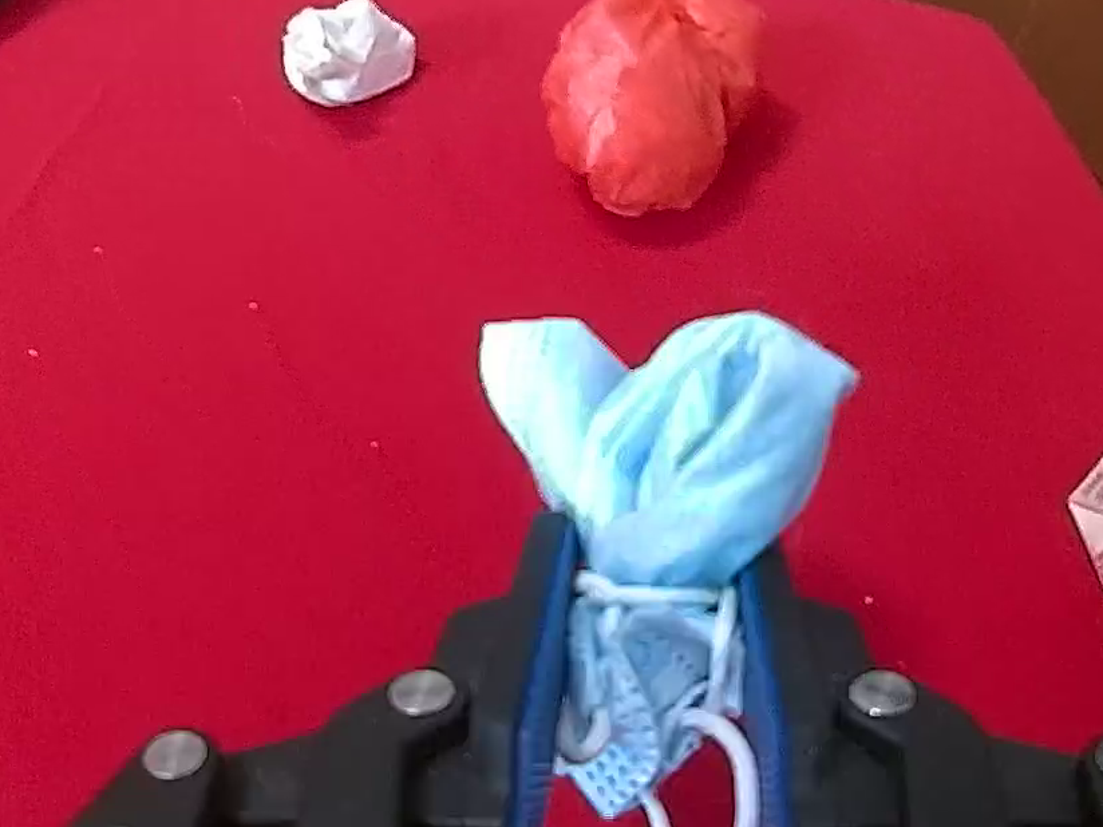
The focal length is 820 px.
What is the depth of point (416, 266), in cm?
23.4
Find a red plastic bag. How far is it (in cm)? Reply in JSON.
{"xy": [653, 103], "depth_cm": 23.4}
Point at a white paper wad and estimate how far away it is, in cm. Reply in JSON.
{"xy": [348, 52], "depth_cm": 27.0}
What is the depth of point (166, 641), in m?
0.15
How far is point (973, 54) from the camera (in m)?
0.39
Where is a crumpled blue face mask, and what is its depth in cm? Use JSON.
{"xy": [687, 451], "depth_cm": 10.2}
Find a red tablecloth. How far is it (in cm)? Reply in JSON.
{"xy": [4, 384], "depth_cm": 18.1}
